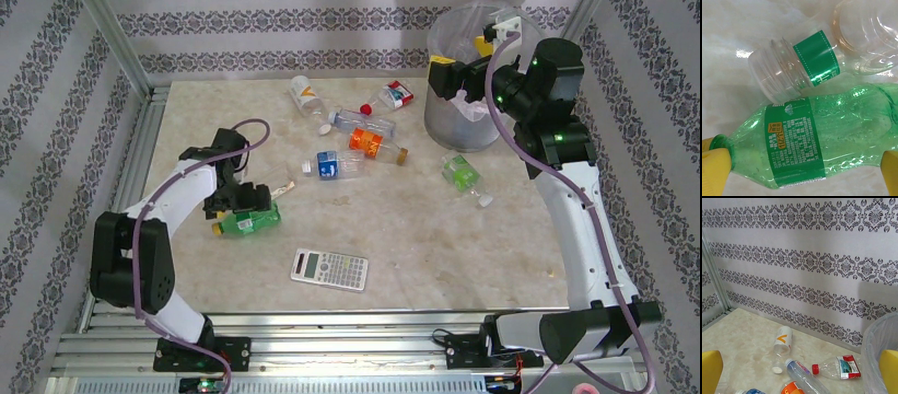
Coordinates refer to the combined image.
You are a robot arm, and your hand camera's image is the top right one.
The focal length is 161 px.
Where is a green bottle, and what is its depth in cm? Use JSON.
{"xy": [840, 130], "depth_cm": 9.6}
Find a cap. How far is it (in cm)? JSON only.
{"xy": [702, 144], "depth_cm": 11.7}
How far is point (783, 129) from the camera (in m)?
0.10
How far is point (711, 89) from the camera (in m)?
0.14
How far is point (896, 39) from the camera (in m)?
0.14
